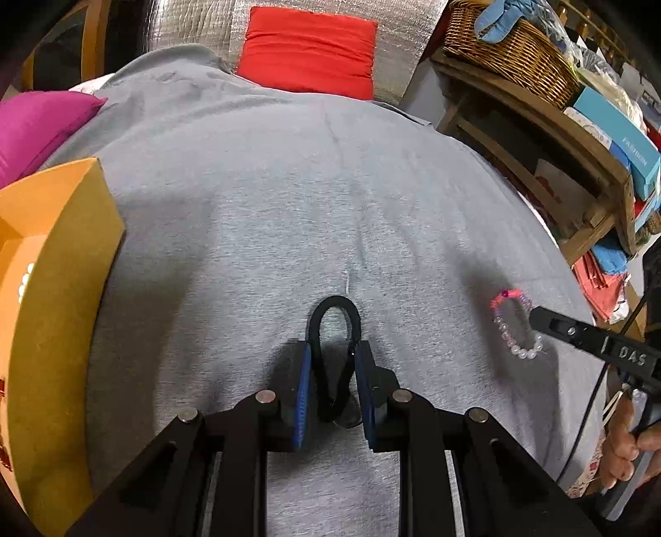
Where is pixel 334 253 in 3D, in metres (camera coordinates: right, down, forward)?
(0.003, -0.020, 0.169)

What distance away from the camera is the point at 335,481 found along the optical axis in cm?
9.4

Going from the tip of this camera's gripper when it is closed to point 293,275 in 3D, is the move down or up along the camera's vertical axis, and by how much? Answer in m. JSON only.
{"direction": "up", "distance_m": 0.039}

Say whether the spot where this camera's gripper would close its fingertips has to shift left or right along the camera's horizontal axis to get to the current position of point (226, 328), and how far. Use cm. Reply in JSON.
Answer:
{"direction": "left", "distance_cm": 5.5}

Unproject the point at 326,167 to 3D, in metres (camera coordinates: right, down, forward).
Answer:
(-0.003, -0.113, 0.232)

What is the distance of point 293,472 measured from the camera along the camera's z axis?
9.2cm

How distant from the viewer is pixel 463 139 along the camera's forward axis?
2.833 feet

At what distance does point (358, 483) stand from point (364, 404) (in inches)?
2.19

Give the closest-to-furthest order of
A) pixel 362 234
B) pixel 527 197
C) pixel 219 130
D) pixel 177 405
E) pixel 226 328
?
1. pixel 177 405
2. pixel 226 328
3. pixel 362 234
4. pixel 219 130
5. pixel 527 197

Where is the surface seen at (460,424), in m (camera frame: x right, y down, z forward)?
(0.043, 0.046, 0.065)

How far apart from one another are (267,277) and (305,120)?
281mm

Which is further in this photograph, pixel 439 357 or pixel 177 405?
pixel 439 357

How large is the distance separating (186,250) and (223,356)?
7.7 cm

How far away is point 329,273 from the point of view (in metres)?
0.16

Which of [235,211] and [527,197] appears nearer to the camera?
[235,211]

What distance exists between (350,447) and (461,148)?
1.902ft

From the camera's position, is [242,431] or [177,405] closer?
[242,431]

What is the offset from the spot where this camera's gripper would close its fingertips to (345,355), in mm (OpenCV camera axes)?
(8, 4, 1)

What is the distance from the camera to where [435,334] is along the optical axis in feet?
0.50

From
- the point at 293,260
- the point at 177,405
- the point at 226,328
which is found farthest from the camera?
the point at 293,260

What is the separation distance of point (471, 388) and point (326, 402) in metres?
0.10

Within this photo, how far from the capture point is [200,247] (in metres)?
0.15

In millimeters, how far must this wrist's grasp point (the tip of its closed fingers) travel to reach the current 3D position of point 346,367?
14

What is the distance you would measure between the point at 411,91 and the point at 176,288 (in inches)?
42.95

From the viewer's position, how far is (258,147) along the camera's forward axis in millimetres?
233

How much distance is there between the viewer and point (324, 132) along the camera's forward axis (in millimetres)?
294

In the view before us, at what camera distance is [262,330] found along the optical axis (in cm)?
13.0
